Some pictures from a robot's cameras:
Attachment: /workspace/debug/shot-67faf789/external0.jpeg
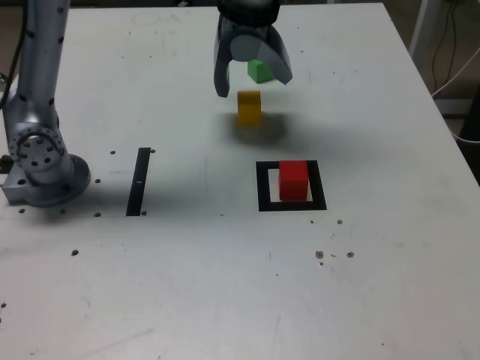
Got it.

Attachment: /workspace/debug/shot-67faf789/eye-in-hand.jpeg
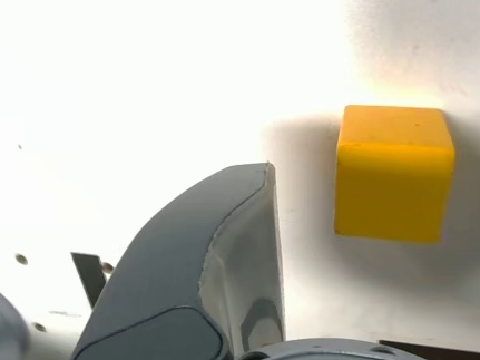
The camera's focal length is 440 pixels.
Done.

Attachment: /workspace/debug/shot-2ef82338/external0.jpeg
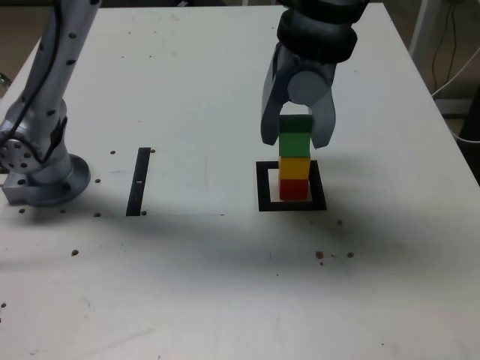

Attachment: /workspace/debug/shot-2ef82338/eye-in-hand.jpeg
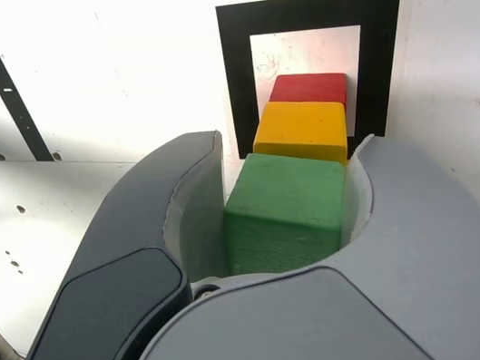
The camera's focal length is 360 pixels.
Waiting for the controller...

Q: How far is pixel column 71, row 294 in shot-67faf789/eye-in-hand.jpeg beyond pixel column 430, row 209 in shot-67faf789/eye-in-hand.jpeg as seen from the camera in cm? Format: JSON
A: {"value_cm": 14.4}
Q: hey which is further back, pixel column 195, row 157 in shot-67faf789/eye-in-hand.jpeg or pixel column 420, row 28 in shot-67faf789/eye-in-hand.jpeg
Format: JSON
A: {"value": "pixel column 195, row 157 in shot-67faf789/eye-in-hand.jpeg"}
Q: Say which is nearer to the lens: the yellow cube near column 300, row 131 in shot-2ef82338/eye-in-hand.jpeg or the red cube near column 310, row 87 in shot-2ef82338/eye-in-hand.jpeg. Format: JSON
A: {"value": "yellow cube"}
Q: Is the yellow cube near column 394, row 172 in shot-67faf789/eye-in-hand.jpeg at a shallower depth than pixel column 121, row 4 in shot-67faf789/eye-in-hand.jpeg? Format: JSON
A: {"value": true}
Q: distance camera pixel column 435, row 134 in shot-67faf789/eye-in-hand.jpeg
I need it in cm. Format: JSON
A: {"value_cm": 15.4}
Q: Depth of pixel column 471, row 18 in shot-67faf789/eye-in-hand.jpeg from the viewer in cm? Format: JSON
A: {"value_cm": 15.7}
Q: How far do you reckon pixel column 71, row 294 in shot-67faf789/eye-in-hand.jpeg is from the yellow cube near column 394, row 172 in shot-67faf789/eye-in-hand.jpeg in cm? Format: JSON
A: {"value_cm": 23.7}
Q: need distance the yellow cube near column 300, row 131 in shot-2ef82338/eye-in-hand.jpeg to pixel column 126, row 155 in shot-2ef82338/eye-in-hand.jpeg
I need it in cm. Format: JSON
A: {"value_cm": 17.0}
